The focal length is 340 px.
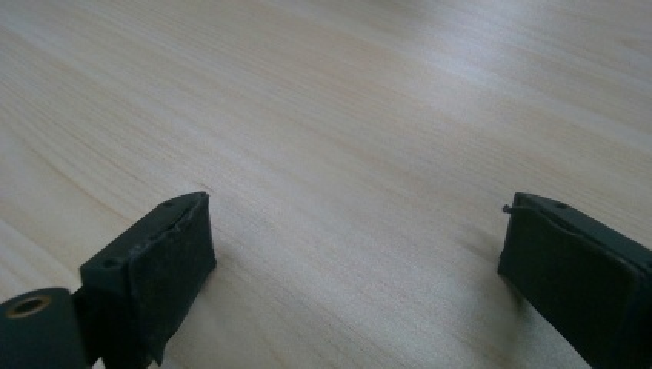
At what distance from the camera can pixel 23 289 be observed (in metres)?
0.096

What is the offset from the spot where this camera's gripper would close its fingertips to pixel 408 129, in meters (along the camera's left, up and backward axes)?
(-0.022, 0.027, -0.012)

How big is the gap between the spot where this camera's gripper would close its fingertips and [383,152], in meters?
0.023

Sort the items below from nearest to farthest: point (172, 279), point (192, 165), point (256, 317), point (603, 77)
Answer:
point (172, 279), point (256, 317), point (192, 165), point (603, 77)

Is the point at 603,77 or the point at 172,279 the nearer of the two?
the point at 172,279

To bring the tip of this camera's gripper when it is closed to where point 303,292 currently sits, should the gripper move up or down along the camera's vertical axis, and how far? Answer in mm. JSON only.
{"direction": "down", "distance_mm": 24}

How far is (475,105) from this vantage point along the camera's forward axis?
131mm

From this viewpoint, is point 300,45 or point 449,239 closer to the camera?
point 449,239

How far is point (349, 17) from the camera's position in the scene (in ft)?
0.524

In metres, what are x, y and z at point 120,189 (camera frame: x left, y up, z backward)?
(0.069, -0.002, -0.112)

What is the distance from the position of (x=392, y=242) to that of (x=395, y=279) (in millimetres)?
11

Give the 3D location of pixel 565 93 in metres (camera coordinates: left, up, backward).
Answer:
(-0.097, 0.037, -0.134)

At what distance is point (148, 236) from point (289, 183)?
5.6 cm

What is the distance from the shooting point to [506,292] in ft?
0.312

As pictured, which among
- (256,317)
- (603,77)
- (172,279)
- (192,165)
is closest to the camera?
(172,279)

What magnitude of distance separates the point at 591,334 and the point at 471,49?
12.4 centimetres

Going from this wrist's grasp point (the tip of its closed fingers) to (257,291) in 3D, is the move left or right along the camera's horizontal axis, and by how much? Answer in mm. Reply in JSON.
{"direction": "left", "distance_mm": 28}

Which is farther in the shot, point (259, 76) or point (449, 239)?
point (259, 76)

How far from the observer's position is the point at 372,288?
0.315 ft

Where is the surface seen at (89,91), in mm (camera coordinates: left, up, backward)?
(96, 38, -136)

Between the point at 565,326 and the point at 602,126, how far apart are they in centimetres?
9.5

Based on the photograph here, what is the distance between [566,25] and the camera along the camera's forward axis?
0.513 feet

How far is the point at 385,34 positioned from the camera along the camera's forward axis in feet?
0.502

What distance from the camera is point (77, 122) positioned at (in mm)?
127

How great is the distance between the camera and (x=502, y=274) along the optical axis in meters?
0.096

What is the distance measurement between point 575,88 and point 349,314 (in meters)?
0.129

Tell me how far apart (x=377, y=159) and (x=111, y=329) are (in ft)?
0.293
